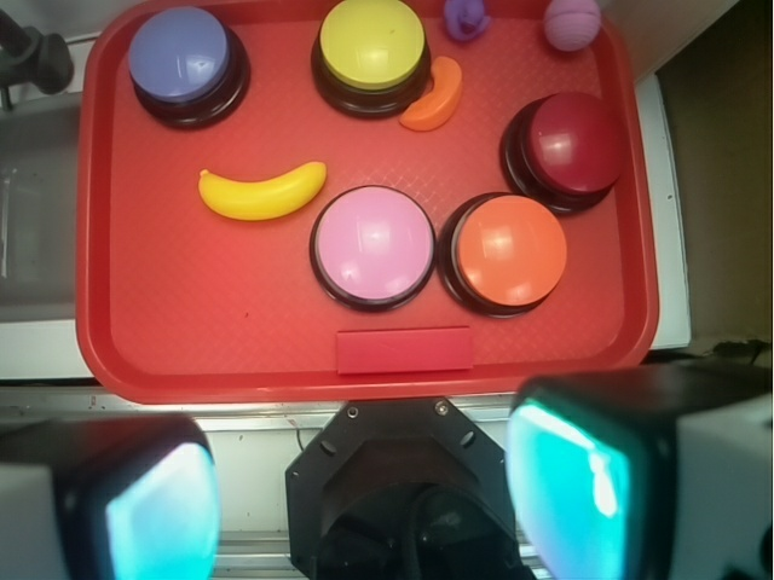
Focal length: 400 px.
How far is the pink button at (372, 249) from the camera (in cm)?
25.4
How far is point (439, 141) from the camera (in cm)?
28.7
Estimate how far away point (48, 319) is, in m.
0.277
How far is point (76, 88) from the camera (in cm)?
28.6
